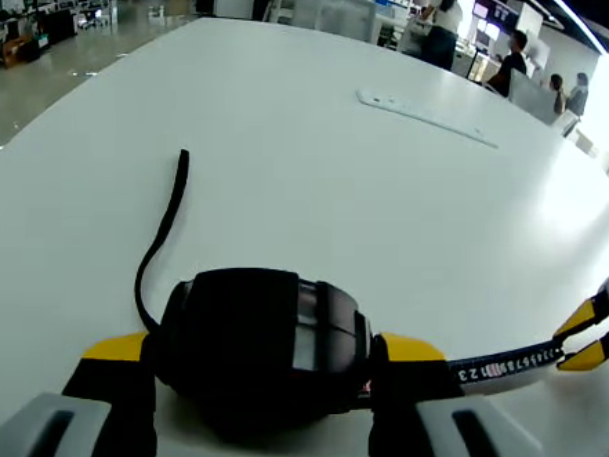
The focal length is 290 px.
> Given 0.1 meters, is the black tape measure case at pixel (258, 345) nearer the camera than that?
yes
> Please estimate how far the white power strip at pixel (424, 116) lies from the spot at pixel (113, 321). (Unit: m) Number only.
0.515
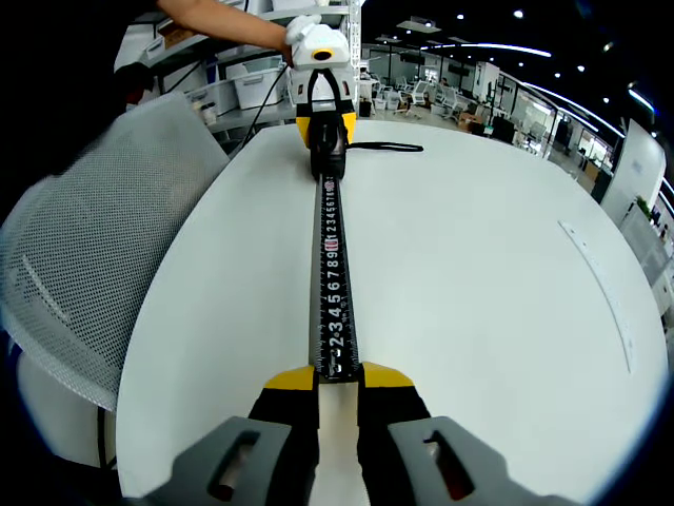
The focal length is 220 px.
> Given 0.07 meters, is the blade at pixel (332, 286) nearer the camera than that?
no
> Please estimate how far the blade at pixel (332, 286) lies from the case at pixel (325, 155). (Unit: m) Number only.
0.172
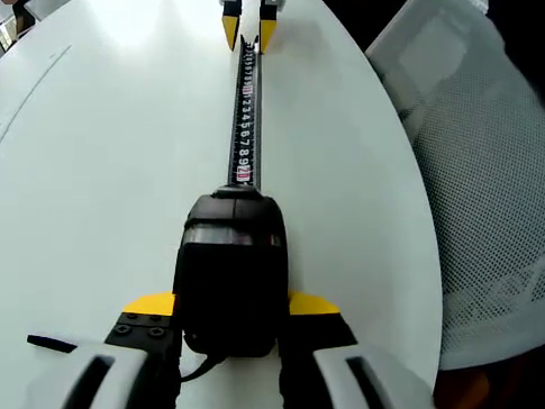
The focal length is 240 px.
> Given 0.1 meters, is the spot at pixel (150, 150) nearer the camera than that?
no
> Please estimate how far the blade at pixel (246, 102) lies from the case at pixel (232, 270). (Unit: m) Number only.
0.194
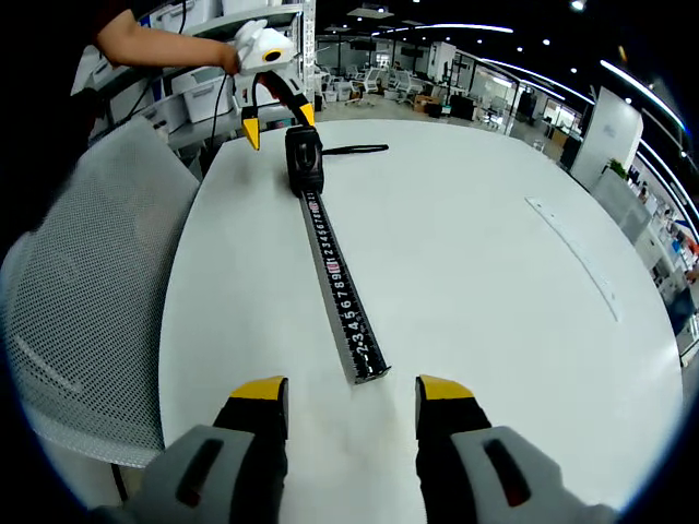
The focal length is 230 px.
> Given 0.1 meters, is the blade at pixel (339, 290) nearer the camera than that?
no
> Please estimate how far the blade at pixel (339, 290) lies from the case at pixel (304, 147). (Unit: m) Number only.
0.186
